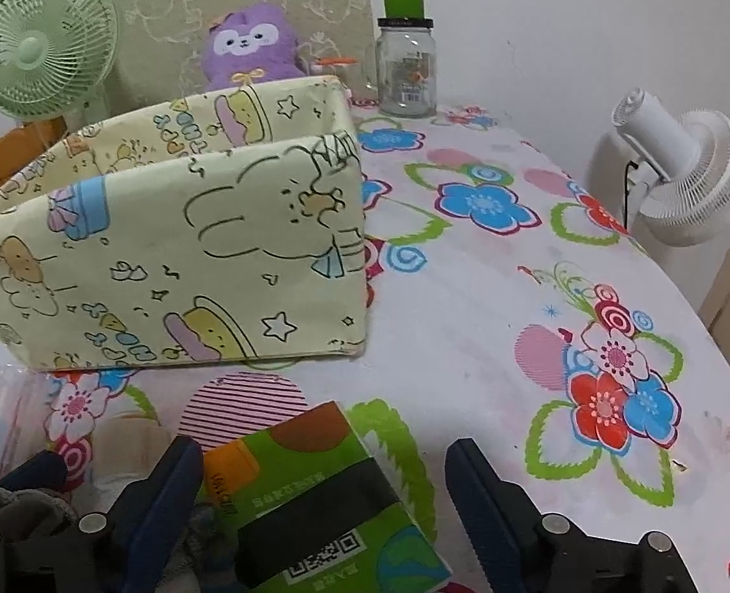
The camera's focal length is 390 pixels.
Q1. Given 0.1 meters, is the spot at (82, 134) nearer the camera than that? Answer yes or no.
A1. no

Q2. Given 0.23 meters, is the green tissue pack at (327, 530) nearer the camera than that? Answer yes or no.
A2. yes

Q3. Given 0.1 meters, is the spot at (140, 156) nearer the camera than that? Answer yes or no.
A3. no

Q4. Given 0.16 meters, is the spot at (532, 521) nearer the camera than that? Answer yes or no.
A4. yes

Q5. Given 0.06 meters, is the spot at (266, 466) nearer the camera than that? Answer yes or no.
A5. no

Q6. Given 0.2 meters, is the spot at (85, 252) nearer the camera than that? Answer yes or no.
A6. yes

